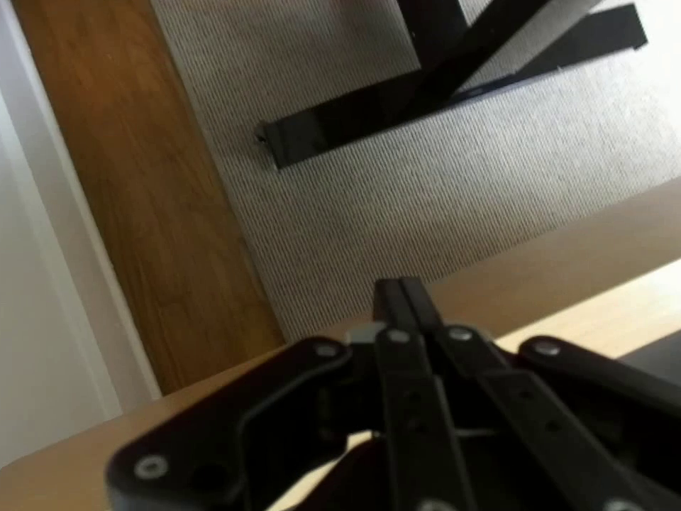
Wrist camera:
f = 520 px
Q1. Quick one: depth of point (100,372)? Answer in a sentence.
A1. It's 0.682 m away.

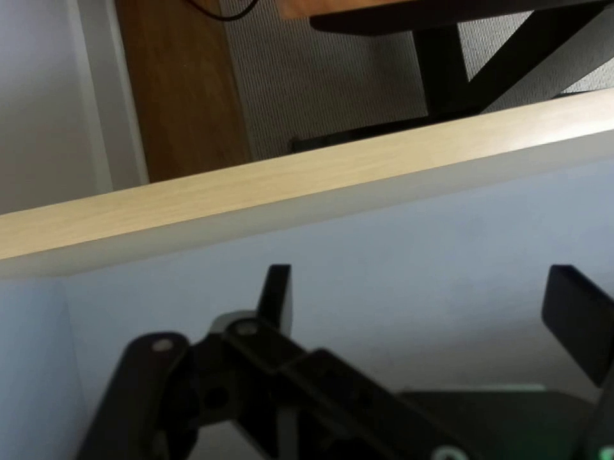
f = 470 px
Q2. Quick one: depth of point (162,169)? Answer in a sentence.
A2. It's 1.012 m away.

